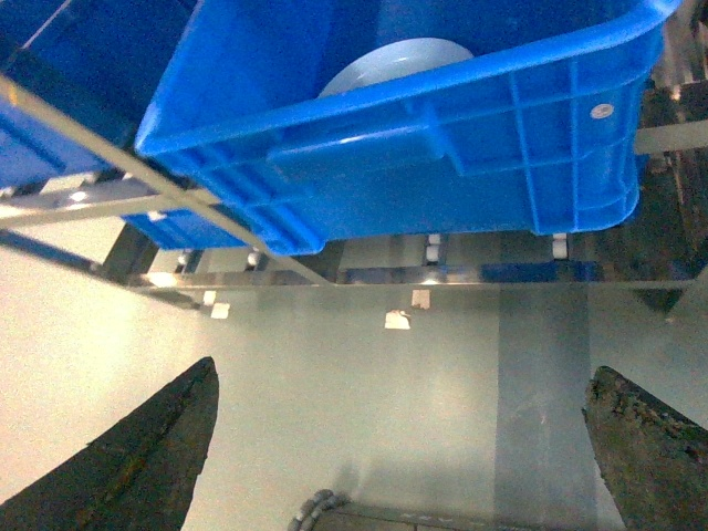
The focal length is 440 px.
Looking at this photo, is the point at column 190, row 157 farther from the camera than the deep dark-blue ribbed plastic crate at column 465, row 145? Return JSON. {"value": true}
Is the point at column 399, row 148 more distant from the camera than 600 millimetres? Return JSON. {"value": false}
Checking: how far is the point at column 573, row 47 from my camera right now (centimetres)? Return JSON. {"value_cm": 18.6}
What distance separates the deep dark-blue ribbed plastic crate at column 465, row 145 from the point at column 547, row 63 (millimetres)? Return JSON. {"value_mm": 65}
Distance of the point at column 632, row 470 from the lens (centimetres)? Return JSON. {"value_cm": 8.4}
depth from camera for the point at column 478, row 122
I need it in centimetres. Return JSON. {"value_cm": 23.7}
